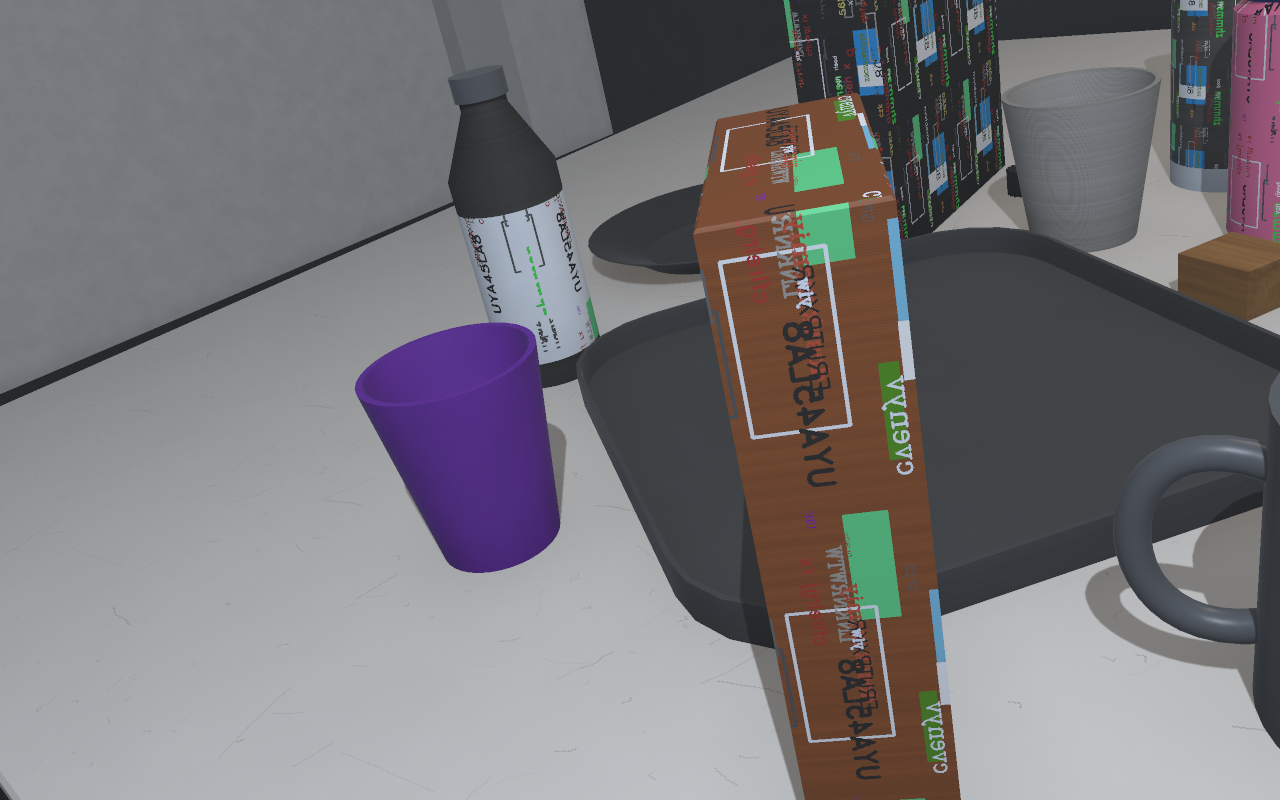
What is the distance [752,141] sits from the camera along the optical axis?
251 mm

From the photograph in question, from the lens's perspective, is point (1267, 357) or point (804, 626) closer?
point (804, 626)

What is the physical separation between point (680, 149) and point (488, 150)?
20.73 inches

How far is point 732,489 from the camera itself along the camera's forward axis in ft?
1.519

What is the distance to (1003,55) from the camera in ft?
3.685

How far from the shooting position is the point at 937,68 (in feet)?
2.216

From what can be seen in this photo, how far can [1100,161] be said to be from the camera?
1.917 ft

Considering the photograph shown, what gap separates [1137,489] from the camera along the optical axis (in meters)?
0.291

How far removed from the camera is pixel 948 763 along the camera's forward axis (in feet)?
0.834

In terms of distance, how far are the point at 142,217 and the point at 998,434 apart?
3058mm

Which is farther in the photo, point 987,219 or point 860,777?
point 987,219

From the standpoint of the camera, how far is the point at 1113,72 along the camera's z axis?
62.4cm

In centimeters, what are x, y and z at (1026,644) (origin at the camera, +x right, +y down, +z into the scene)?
(12.6, 8.0, 34.6)

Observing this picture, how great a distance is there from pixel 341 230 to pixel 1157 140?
9.919 ft

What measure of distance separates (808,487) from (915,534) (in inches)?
1.00

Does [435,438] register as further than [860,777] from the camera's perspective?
Yes

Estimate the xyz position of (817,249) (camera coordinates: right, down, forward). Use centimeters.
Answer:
(3.3, -2.8, 19.9)

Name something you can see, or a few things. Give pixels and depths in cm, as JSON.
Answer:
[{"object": "block", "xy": [1233, 274], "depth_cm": 50.1}]
